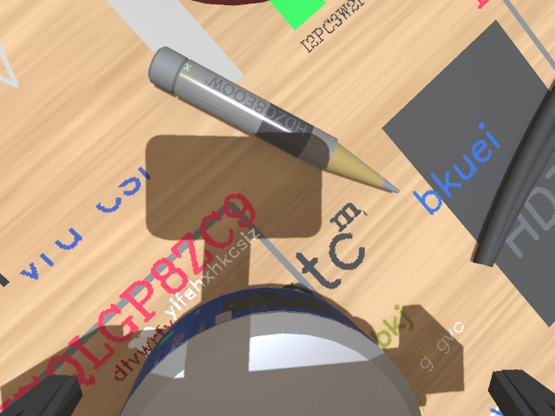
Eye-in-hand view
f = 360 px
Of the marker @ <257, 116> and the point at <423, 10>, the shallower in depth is the marker @ <257, 116>.
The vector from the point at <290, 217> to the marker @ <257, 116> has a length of 4cm.
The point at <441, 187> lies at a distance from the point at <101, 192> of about 12cm.
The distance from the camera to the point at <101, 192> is 11cm.
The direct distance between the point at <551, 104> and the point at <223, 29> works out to 12cm.
